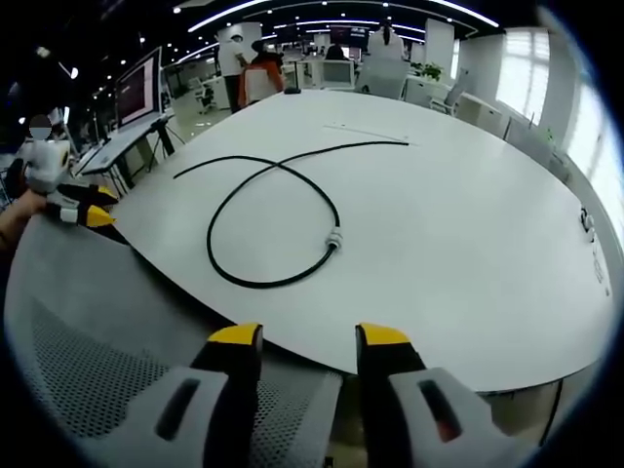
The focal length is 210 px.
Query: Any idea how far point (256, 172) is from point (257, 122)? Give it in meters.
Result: 0.339
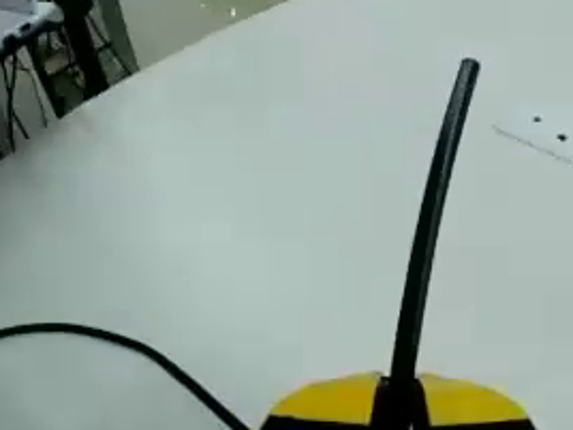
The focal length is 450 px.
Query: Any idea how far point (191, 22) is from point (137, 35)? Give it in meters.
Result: 0.327
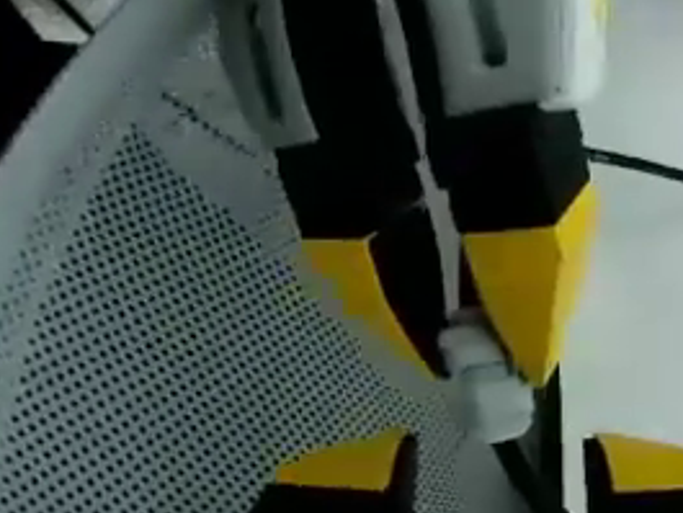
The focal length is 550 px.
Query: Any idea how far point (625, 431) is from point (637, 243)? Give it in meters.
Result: 0.107
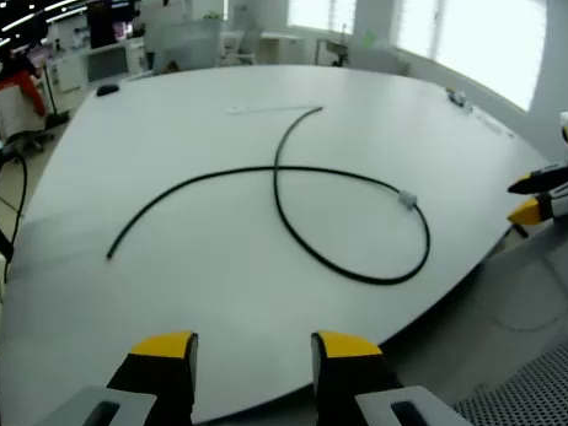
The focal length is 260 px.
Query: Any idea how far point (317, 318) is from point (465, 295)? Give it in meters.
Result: 0.218
